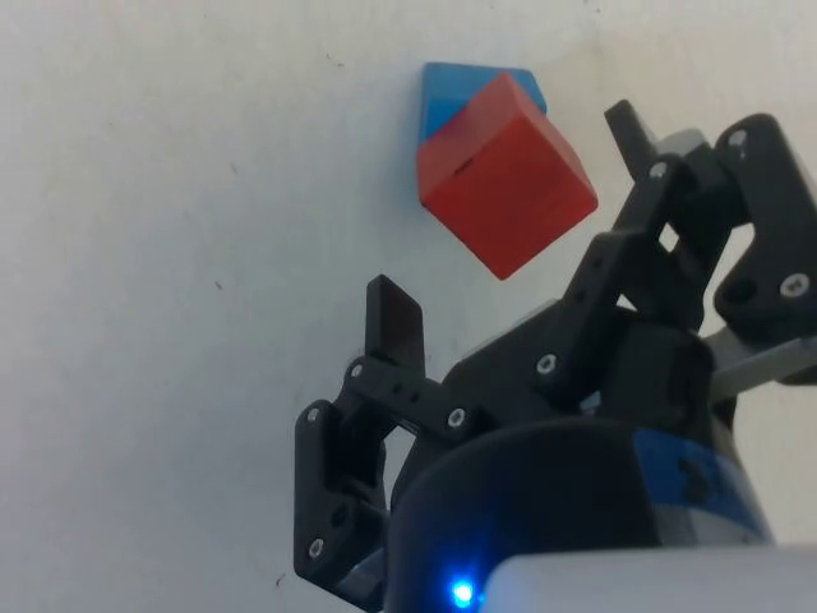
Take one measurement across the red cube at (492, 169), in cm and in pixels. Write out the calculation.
True span ≈ 6.5 cm
Edge pixels: (451, 120), (552, 241)
Apparent span = √((552 - 451)² + (241 - 120)²) = 158 px
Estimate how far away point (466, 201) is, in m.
0.287
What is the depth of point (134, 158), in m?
0.383
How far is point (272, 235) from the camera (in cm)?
40.7
